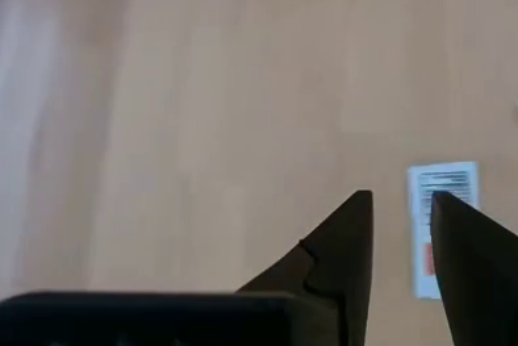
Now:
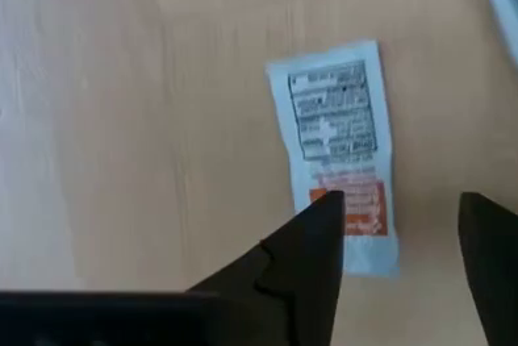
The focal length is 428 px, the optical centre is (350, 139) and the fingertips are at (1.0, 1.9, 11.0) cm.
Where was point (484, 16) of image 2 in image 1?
out of view
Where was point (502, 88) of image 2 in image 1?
out of view
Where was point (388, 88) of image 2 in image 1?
[481, 188]
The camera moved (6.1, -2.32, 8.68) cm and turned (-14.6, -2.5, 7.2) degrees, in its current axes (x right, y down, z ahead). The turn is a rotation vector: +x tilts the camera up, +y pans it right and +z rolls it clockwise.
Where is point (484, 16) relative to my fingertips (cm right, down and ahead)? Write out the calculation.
In image 1: out of view, so can't triangulate
Estimated depth ~ 10.8 cm
Right of the camera = (x - centre x) * depth / focal length = (484 - 350) * 10.8 / 428 = 3.4 cm
Down from the camera = (y - centre y) * depth / focal length = (16 - 139) * 10.8 / 428 = -3.1 cm
From the fingertips = (right, down, depth) - fingertips = (3.4, -3.1, 10.8) - (1.0, 1.9, 11.0) = (2.4, -5.0, -0.2) cm
Between the fingers? no
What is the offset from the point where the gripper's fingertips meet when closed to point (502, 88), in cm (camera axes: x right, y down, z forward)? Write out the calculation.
In image 1: out of view, so can't triangulate
Estimated depth ~ 11.0 cm
Right of the camera = (x - centre x) * depth / focal length = (502 - 350) * 11.0 / 428 = 3.9 cm
Down from the camera = (y - centre y) * depth / focal length = (88 - 139) * 11.0 / 428 = -1.3 cm
From the fingertips = (right, down, depth) - fingertips = (3.9, -1.3, 11.0) - (1.0, 1.9, 11.0) = (2.9, -3.2, 0.0) cm
Between the fingers? no
